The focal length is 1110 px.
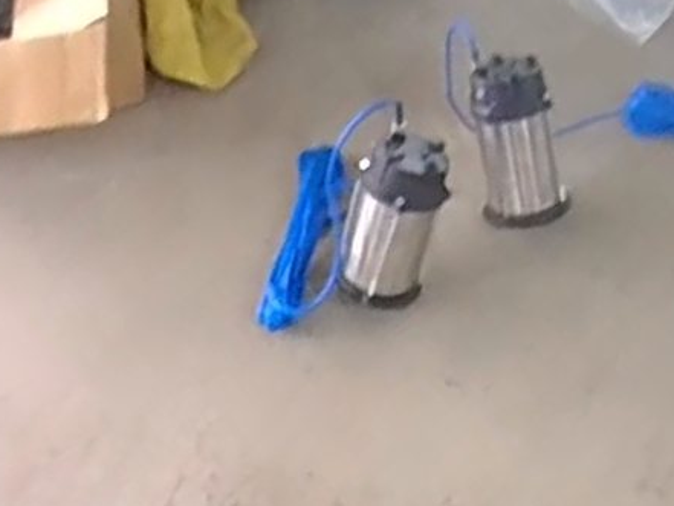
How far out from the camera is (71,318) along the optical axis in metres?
1.85

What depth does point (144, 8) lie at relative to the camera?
6.681 feet

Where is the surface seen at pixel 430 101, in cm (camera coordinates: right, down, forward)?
(16.1, -26.1, 190.2)

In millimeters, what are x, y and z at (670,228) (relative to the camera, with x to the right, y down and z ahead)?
(533, -39, 1753)

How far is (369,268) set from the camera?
5.457ft

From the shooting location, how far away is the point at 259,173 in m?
1.96

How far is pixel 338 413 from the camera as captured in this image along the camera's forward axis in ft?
5.25

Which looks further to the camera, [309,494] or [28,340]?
[28,340]

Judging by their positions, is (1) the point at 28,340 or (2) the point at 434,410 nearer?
(2) the point at 434,410

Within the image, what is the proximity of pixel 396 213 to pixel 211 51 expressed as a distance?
0.64 m

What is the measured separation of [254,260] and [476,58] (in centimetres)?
50.2

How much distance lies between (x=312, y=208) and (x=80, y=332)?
17.34 inches

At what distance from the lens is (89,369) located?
1.78m

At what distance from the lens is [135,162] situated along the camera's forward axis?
1989 millimetres

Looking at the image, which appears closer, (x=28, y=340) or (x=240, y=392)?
(x=240, y=392)

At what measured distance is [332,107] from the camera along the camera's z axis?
1957 millimetres

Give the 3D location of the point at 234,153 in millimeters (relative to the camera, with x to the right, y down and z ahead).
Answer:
(-181, -177, 1983)

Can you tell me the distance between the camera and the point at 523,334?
1.64m

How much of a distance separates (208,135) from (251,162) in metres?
0.10

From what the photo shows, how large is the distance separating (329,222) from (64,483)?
0.54m

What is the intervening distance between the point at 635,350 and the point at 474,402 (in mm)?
244
